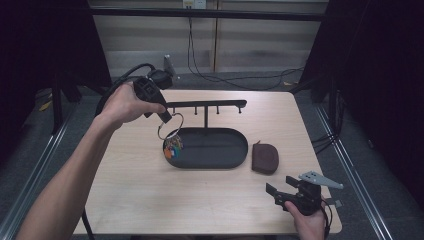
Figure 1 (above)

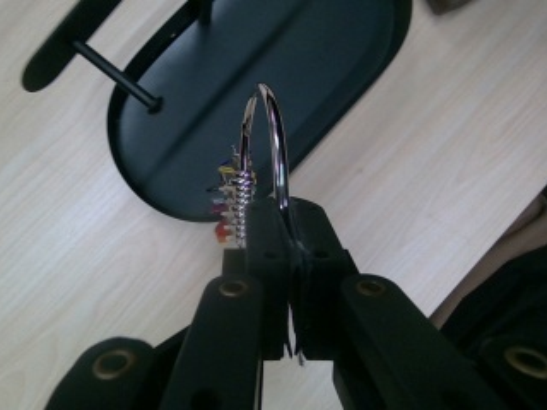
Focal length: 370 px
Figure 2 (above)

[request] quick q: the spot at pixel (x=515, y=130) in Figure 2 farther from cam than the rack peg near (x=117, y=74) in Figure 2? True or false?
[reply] True
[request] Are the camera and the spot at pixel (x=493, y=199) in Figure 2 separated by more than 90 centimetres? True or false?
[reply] False
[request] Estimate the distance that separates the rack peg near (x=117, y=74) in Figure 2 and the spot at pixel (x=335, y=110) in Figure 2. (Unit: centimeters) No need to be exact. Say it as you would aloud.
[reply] Twenty-four centimetres
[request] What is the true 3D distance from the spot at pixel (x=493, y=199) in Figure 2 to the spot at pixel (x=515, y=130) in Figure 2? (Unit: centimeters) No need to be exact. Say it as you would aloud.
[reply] Seven centimetres
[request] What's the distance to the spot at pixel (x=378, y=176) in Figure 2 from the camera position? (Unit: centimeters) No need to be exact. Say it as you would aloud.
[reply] Thirty-five centimetres
